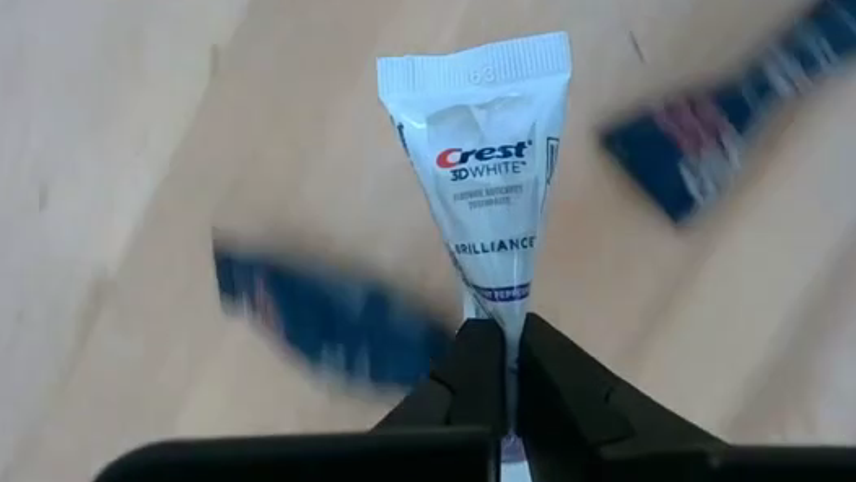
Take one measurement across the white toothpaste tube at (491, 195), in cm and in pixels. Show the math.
Actual span ≈ 6.0 cm
Opposite edges: (471, 50), (515, 359)
Span in the image = √((515 − 471)² + (359 − 50)²) = 312 px
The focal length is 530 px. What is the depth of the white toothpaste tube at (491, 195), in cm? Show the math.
Depth = focal length × actual span ÷ span in the image = 530 × 6.0 ÷ 312 = 10.2 cm
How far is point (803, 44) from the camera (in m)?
0.159
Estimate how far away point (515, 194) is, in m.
0.105
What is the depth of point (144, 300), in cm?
21.1
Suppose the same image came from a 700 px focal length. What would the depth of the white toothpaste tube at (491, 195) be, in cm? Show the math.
Depth = focal length × actual span ÷ span in the image = 700 × 6.0 ÷ 312 = 13.5 cm
